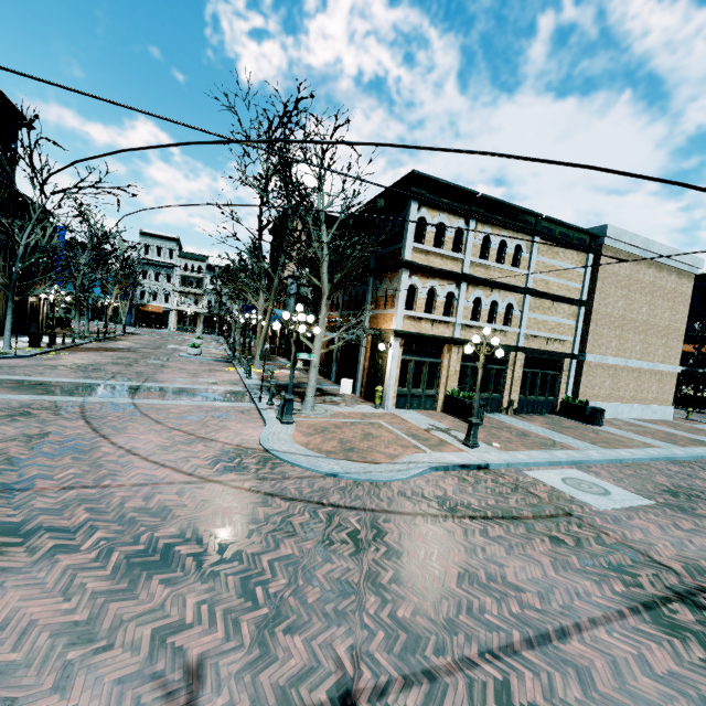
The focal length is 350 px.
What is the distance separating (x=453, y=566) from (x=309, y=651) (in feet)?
8.15

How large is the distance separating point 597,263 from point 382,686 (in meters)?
22.2

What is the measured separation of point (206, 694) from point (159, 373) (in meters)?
16.9

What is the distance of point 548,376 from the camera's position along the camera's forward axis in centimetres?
1869

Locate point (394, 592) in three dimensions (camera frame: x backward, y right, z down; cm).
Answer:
(-445, 52, 302)

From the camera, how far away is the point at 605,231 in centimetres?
1883

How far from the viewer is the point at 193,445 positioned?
8.56m

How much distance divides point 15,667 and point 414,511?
17.8 feet

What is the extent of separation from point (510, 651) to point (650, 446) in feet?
48.4

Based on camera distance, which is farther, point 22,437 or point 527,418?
point 527,418

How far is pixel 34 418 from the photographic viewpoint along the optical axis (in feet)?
29.5

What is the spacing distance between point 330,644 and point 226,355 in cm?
2811

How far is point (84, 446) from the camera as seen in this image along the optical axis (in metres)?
7.70

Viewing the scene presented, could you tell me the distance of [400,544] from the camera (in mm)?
5512

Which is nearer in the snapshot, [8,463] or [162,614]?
[162,614]

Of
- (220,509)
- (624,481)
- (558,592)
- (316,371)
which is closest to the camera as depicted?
(558,592)

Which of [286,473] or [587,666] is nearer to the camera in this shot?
[587,666]

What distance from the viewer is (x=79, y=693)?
288 cm

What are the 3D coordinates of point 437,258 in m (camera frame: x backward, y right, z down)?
(-15.17, 3.63, -4.05)

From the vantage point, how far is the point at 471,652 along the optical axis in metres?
3.71

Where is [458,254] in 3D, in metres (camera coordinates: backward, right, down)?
(-15.46, 4.61, -4.32)

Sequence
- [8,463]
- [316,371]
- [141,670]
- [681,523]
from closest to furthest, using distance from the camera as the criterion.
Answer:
[141,670] → [8,463] → [681,523] → [316,371]

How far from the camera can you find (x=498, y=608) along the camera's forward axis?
14.4 ft
